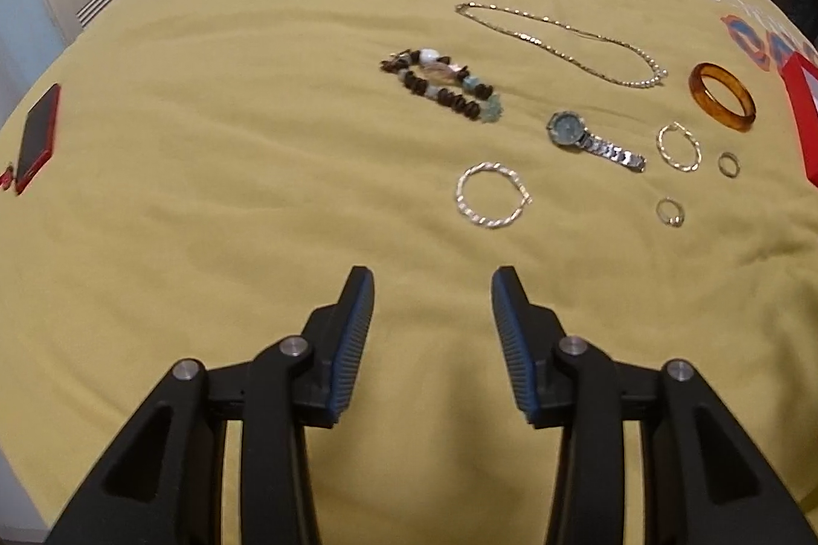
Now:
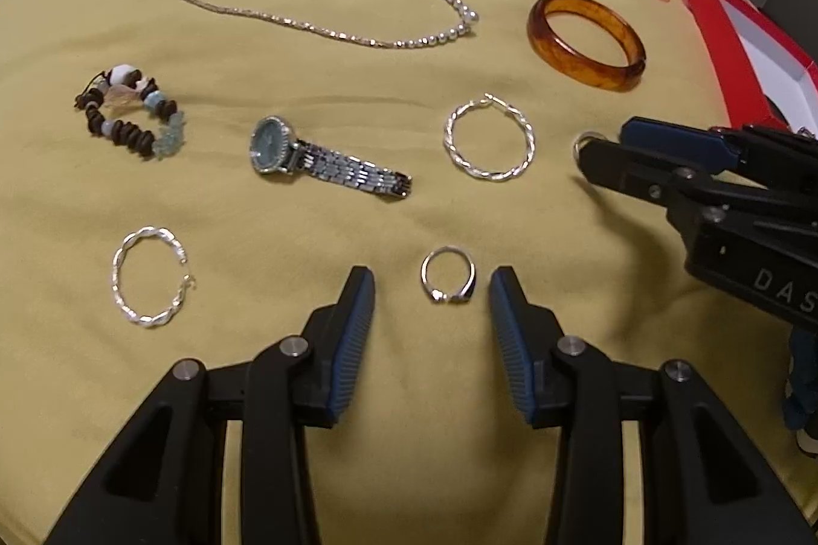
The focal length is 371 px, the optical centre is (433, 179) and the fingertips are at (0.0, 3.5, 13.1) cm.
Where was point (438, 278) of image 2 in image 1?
[664, 213]
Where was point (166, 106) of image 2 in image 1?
[485, 88]
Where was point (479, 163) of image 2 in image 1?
[675, 159]
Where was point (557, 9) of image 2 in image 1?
[705, 73]
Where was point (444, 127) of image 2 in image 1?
[656, 137]
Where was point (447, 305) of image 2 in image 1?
[671, 225]
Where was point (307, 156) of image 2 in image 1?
[588, 139]
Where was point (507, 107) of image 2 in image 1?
[685, 131]
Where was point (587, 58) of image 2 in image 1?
[724, 107]
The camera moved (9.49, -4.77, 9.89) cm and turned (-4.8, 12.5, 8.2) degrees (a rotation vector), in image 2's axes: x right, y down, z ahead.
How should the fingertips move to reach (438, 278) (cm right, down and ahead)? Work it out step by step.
In image 1: (664, 213)
Lens distortion: too large to triangulate
Depth by eye: about 12.4 cm
Right of the camera = (x - centre x) * depth / focal length = (438 - 433) * 12.4 / 371 = 0.2 cm
Down from the camera = (y - centre y) * depth / focal length = (278 - 179) * 12.4 / 371 = 3.3 cm
From the fingertips = (right, down, depth) - fingertips = (0.2, 3.3, 12.4) - (0.0, 3.5, 13.1) = (0.2, -0.2, -0.7) cm
Between the fingers? yes
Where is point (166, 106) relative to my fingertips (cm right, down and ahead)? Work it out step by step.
In image 1: (485, 88)
Lens distortion: too large to triangulate
Depth by eye: about 13.5 cm
Right of the camera: about -12.2 cm
Down from the camera: about -3.3 cm
From the fingertips = (right, down, depth) - fingertips = (-12.2, -3.3, 13.5) - (0.0, 3.5, 13.1) = (-12.2, -6.8, 0.4) cm
Between the fingers? no
